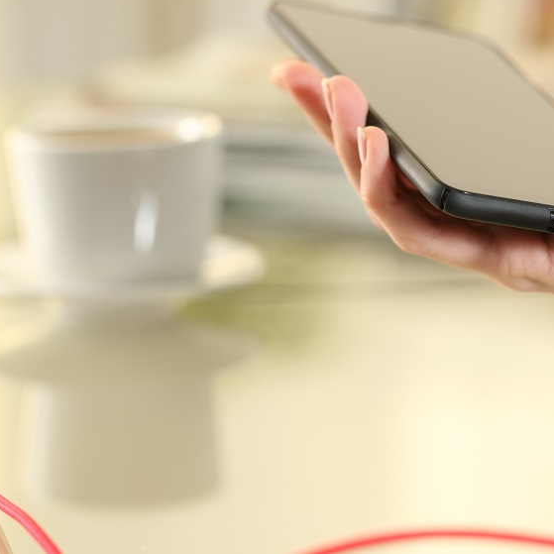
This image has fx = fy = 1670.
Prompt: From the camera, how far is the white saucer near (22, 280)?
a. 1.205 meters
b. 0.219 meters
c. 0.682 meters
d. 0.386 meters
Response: c

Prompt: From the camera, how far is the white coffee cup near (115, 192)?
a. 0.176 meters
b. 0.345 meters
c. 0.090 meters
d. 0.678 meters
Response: d

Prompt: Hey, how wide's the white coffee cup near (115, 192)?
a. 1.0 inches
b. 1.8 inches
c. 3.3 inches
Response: c

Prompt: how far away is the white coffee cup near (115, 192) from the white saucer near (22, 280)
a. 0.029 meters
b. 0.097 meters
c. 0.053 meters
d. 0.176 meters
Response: c

